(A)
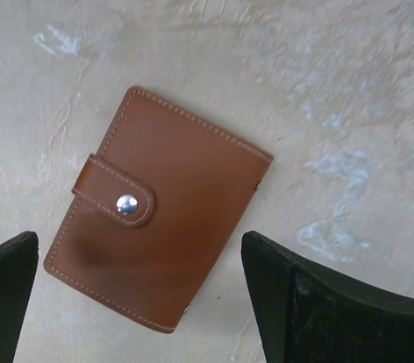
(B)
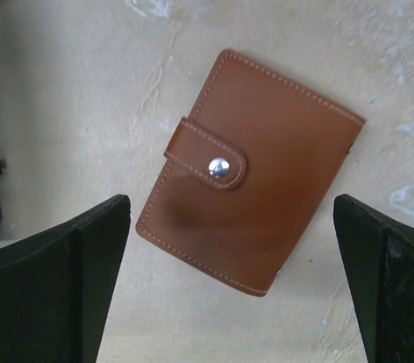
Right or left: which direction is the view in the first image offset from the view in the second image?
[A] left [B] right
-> B
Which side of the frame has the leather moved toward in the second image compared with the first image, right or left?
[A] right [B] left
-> A
